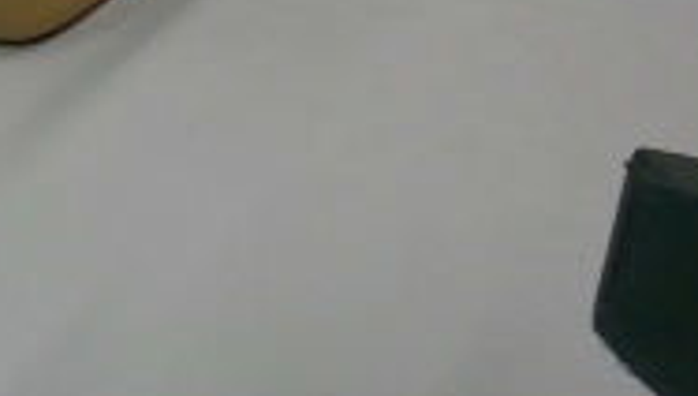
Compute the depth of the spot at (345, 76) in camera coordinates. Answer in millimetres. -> 239 mm
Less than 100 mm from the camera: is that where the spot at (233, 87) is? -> no
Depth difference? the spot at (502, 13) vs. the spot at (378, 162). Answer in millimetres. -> 44 mm
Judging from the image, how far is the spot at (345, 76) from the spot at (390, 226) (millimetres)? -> 61 mm
